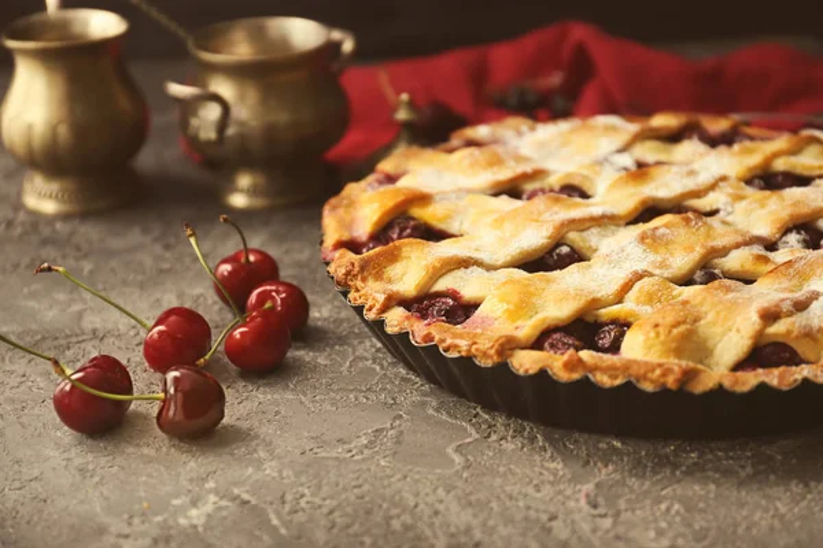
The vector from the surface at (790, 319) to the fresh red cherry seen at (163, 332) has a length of 22.1 centimetres.
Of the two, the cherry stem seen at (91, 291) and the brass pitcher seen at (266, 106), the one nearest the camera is the cherry stem.
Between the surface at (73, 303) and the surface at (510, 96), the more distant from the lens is the surface at (510, 96).
